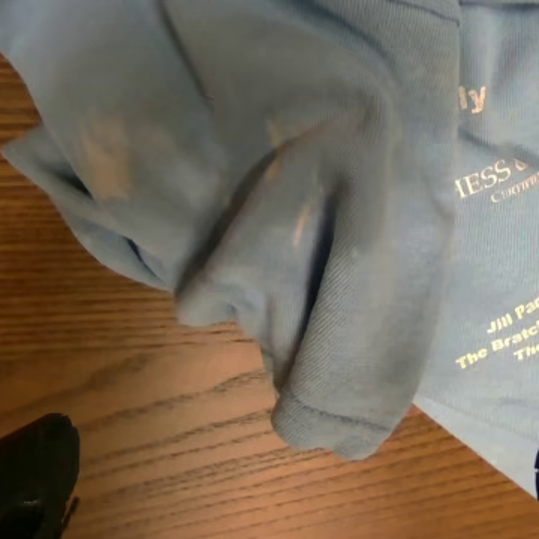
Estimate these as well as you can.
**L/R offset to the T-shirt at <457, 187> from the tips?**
4.6 cm right

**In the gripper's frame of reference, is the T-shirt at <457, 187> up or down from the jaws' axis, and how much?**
2.9 cm up

